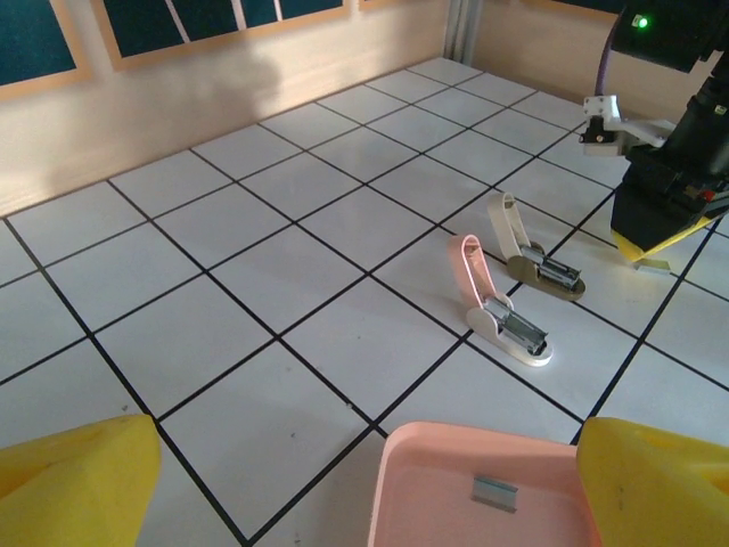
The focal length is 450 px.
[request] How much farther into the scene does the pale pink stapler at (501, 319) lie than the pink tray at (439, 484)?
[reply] ~70mm
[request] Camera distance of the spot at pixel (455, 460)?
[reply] ~265mm
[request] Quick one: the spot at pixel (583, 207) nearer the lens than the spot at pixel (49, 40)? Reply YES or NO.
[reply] NO
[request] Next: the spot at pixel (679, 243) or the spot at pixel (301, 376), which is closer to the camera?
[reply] the spot at pixel (301, 376)
